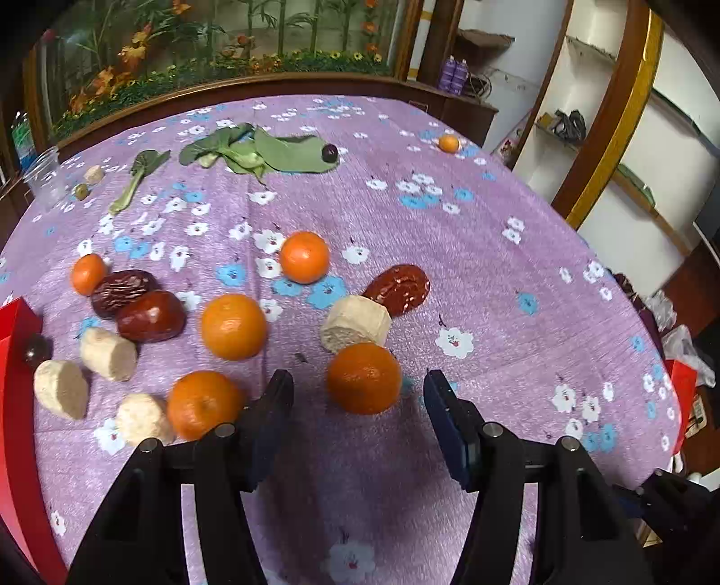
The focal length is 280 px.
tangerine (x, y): <364, 378>
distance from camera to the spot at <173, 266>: 166 mm.
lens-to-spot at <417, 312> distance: 174 mm.
